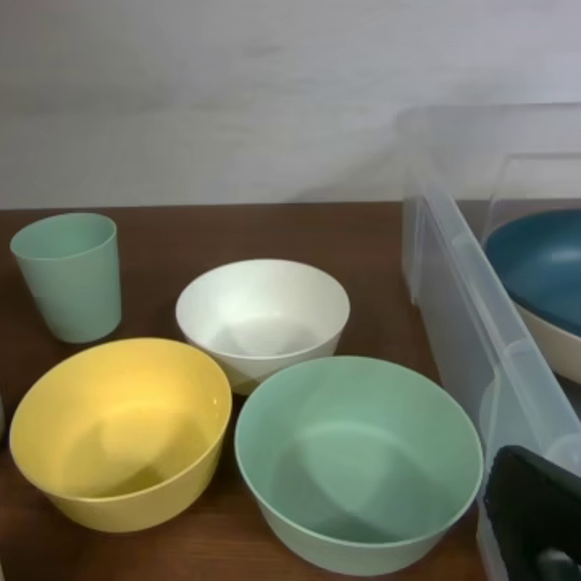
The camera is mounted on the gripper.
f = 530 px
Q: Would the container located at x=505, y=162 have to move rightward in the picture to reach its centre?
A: No
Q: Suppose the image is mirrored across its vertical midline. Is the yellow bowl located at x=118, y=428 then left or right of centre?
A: Right
